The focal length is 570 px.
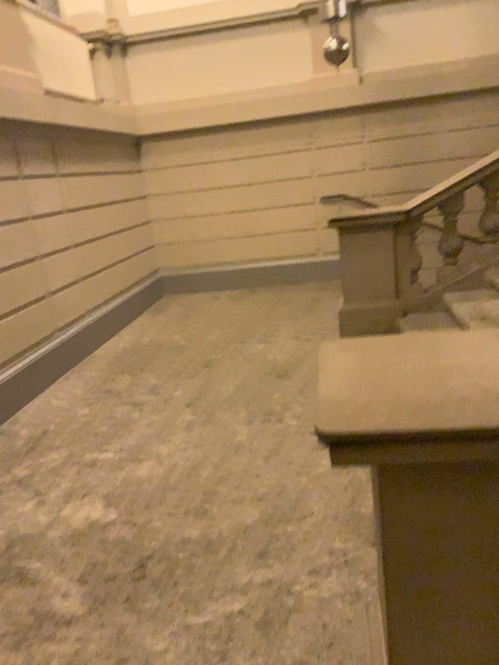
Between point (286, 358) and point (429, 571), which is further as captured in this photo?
point (286, 358)

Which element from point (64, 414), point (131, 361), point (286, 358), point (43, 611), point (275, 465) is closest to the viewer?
point (43, 611)

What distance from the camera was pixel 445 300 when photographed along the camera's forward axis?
4.31 m

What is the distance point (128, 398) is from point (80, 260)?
174cm

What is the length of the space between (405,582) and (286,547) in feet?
3.61

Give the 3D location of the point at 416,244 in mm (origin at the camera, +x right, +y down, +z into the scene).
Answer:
(1277, -675, 4329)

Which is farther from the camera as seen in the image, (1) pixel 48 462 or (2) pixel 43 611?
(1) pixel 48 462

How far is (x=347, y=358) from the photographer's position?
45.1 inches

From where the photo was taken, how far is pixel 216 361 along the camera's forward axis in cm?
423

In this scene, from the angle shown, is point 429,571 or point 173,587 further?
point 173,587

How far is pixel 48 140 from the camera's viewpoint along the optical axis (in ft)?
15.0

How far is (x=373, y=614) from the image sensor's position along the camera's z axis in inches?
64.2

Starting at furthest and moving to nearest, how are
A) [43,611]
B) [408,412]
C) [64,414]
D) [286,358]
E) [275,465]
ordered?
[286,358]
[64,414]
[275,465]
[43,611]
[408,412]

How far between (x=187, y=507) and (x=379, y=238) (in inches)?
105

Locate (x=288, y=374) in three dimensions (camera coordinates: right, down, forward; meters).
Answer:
(0.26, 0.28, 3.80)

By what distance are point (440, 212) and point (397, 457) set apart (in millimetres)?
3602

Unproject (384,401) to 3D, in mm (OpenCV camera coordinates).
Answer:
(227, 116, 953)

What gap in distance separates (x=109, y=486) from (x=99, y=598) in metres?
0.76

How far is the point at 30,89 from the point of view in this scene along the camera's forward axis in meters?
4.27

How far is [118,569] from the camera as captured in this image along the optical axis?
211 centimetres

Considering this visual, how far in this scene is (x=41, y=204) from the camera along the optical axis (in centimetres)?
438

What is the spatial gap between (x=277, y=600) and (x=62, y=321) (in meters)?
3.34

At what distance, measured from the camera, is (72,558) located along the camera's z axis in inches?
86.7
